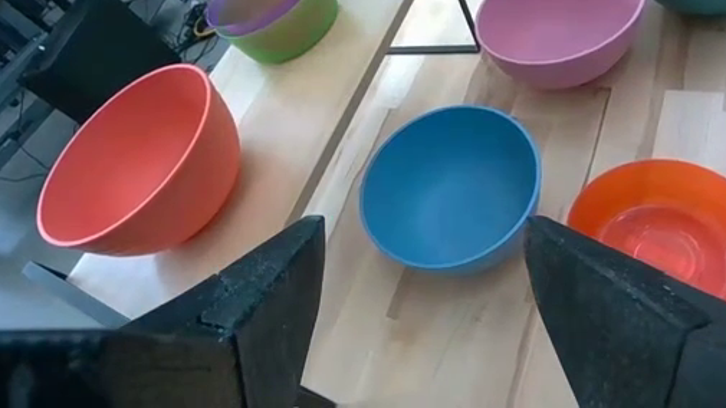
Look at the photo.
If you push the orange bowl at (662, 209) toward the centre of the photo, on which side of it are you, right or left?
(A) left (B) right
(B) right
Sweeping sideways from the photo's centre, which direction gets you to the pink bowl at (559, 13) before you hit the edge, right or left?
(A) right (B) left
(A) right
